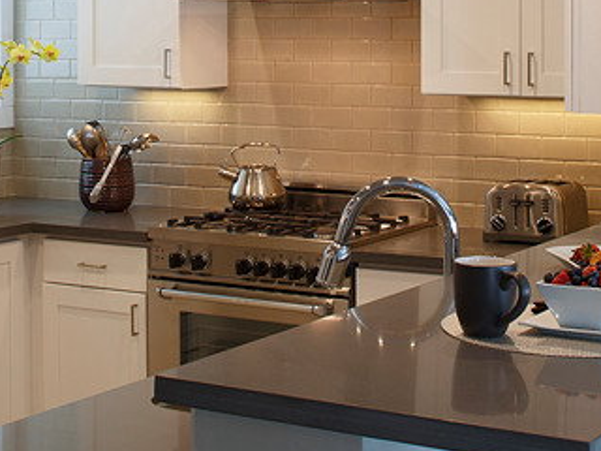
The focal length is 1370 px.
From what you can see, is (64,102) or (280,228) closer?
(280,228)

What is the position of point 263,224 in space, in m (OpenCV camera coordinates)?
(-0.13, 0.00, 4.84)

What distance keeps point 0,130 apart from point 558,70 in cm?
255

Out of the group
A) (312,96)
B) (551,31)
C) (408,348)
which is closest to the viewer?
(408,348)

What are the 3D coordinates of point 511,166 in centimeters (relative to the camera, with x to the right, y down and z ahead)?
(76, -21, 492)

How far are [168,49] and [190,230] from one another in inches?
30.9

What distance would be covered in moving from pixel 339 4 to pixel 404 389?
3509 millimetres

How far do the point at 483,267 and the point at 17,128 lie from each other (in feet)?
13.5

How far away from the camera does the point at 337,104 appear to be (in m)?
5.24

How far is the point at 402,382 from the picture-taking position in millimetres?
1880

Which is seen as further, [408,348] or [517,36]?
[517,36]

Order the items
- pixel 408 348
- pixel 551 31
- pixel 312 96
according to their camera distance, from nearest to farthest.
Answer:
pixel 408 348 < pixel 551 31 < pixel 312 96

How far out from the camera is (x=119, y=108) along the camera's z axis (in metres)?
5.69

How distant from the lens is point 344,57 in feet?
17.0

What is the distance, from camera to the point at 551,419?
1.70 metres

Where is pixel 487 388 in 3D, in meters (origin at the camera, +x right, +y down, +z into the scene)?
(0.25, 0.22, 1.87)

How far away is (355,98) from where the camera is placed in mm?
5192

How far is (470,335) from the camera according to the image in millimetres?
2198

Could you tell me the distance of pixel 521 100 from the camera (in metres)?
4.87

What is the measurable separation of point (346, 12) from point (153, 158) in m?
1.07

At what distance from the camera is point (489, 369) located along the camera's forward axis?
198 centimetres

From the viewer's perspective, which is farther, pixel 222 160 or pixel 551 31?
pixel 222 160

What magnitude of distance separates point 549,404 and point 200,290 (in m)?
3.07
